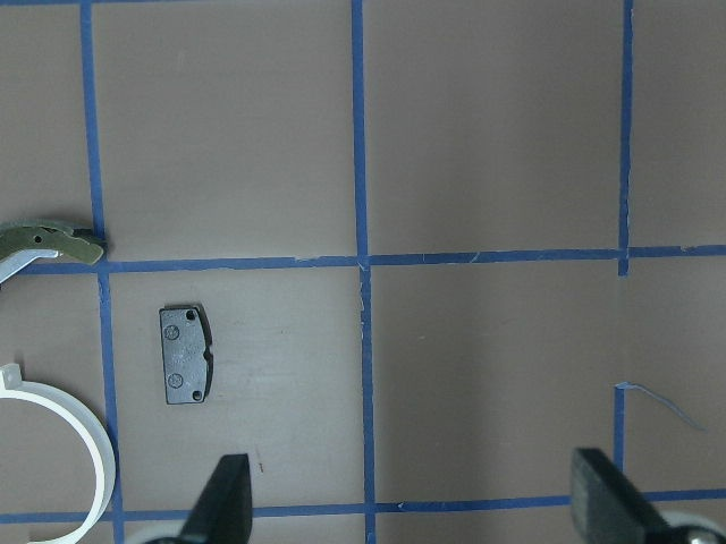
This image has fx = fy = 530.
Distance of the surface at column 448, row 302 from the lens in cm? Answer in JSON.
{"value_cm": 49.2}
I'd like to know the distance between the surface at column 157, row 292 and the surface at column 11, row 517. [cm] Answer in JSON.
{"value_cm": 26.2}
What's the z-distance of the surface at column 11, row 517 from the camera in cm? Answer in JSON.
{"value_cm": 50.1}
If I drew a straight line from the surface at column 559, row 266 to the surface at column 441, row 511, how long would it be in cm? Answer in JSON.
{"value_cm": 26.1}
